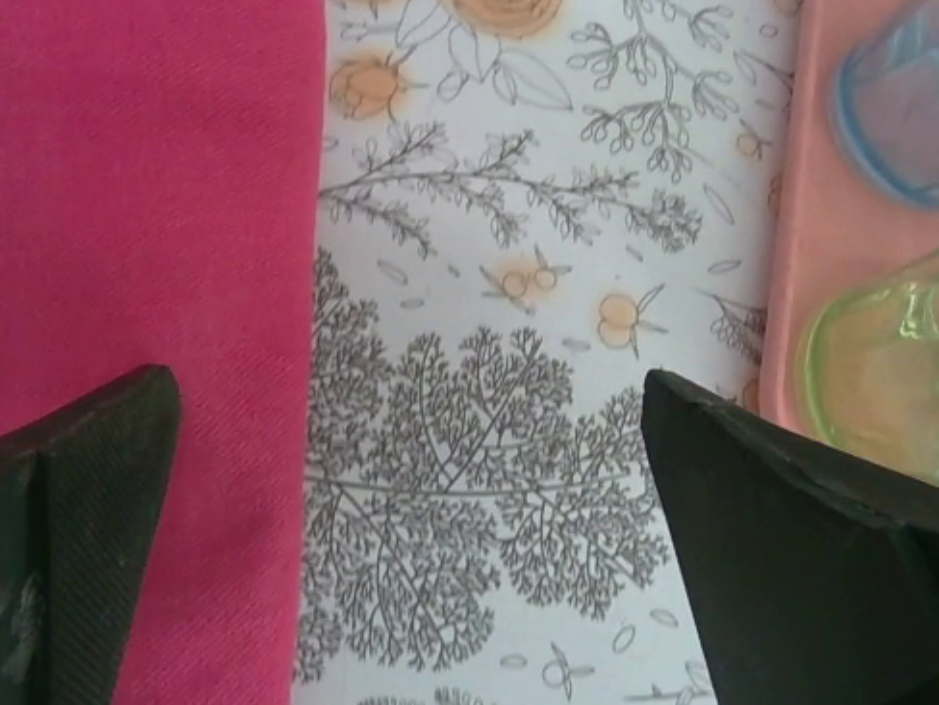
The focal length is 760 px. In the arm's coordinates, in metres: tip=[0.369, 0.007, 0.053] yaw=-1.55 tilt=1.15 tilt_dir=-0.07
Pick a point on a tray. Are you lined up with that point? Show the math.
Tray: at (797, 114)
Where the gripper would land if lowered vertically: (374, 407)
Gap right in the image ≈ 0.125 m
Gap up in the image ≈ 0.089 m
Image right, in the arm's axes = (cos(yaw), sin(yaw)) = (cos(-1.55), sin(-1.55)) = (0.021, -1.000)
Image up, in the arm's axes = (-sin(yaw), cos(yaw)) = (1.000, 0.021)
Move = gap right × image right + gap up × image up = 0.125 × (0.021, -1.000) + 0.089 × (1.000, 0.021) = (0.092, -0.123) m
Target = tip + move = (0.369, 0.007) + (0.092, -0.123) = (0.461, -0.116) m
Distance to move = √(0.092² + (-0.123)²) = 0.154 m
Lined up (within 0.02 m)? 0.154 ≥ 0.02, so no
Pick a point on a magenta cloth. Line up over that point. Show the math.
Magenta cloth: at (45, 153)
Where the gripper would land if lowered vertically: (374, 407)
Gap right in the image ≈ -0.075 m
Gap up in the image ≈ 0.048 m
Image right, in the arm's axes = (cos(yaw), sin(yaw)) = (cos(-1.55), sin(-1.55)) = (0.021, -1.000)
Image up, in the arm's axes = (-sin(yaw), cos(yaw)) = (1.000, 0.021)
Move = gap right × image right + gap up × image up = -0.075 × (0.021, -1.000) + 0.048 × (1.000, 0.021) = (0.046, 0.076) m
Target = tip + move = (0.369, 0.007) + (0.046, 0.076) = (0.415, 0.083) m
Distance to move = √(0.046² + 0.076²) = 0.089 m
Lined up to begin with (within 0.02 m)? 0.089 ≥ 0.02, so no
